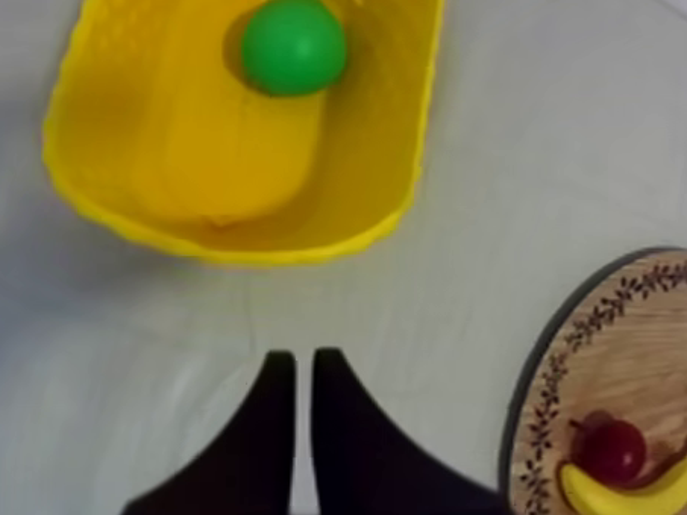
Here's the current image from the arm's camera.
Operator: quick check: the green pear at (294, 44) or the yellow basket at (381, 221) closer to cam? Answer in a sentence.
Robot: The nearer one is the yellow basket.
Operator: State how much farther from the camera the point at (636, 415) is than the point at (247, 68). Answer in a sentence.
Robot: The point at (636, 415) is farther by 85 mm.
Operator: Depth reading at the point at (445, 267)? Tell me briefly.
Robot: 420 mm.
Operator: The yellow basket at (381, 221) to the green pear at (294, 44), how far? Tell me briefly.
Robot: Roughly 134 mm.
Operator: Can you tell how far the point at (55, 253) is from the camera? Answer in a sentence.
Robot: It's roughly 371 mm from the lens.
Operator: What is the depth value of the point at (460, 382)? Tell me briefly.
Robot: 417 mm.
